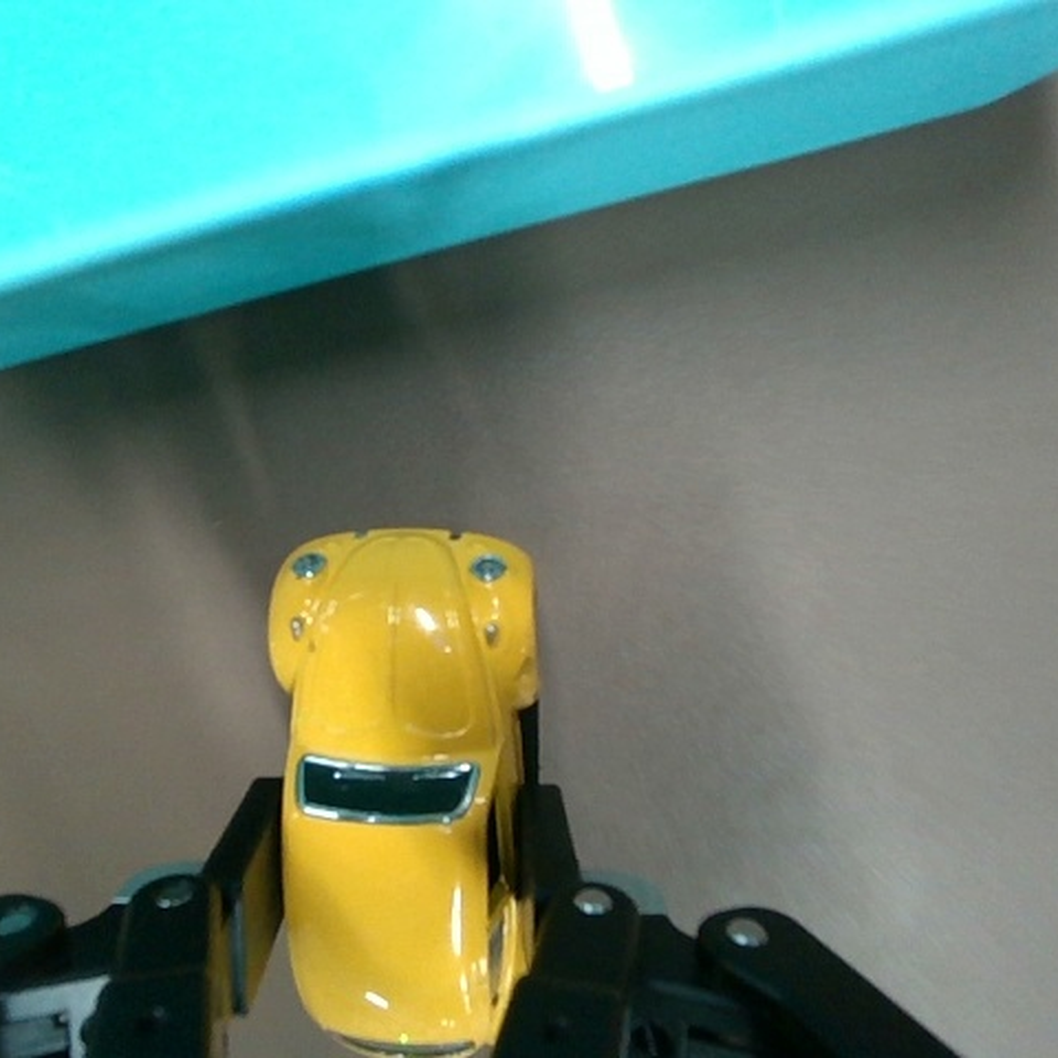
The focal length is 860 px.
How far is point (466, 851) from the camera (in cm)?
13.6
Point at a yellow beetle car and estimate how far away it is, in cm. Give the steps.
Pixel: (400, 627)
Opposite edges: (285, 793), (514, 793)
Span in the image = 514 - 285 = 229 px
True span ~ 3.8 cm
Depth = focal length * true span / span in the image = 860 * 3.8 / 229 = 14.3 cm
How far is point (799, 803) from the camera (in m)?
0.206
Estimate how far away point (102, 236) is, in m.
0.106
